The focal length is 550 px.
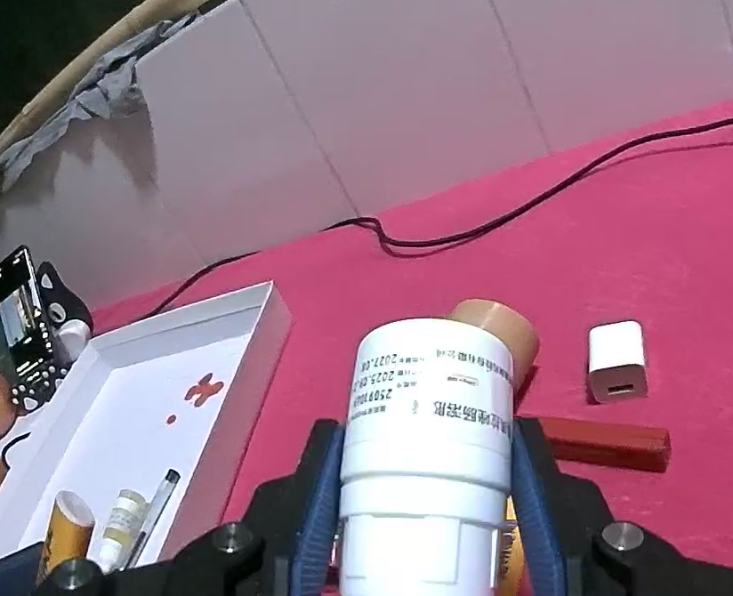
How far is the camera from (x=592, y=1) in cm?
37.3

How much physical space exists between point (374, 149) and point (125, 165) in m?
0.28

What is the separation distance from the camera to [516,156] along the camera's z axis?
0.47 metres

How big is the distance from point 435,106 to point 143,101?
0.973 feet

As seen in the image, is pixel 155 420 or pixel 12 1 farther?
pixel 12 1

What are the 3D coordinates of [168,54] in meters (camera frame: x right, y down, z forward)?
(-0.198, -0.234, 0.473)

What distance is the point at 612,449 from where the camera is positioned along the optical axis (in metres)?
0.21

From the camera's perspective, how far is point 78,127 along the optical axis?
21.20 inches

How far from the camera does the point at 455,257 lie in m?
0.41

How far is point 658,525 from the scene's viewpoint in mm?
183

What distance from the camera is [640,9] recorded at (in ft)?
1.20

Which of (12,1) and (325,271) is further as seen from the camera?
(12,1)

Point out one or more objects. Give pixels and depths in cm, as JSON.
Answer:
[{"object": "white bottle", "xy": [426, 463], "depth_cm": 9.8}, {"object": "tray", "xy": [253, 391], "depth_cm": 36.9}]

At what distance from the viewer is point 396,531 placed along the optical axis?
0.10 meters

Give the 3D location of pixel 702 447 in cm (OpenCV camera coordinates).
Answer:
(14.2, 6.6, 19.6)

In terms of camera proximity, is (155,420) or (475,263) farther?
(155,420)

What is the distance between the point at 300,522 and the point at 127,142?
1.827 feet

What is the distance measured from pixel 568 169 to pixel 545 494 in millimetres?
391
